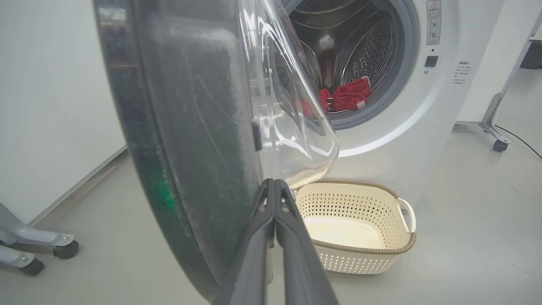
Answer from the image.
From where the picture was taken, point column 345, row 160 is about 53.2 centimetres away.
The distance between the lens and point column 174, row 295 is 47.2 centimetres.
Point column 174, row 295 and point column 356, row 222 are 49.9 centimetres apart.
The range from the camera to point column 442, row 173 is 75.9 centimetres.
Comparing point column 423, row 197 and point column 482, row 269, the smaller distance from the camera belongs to point column 482, row 269.
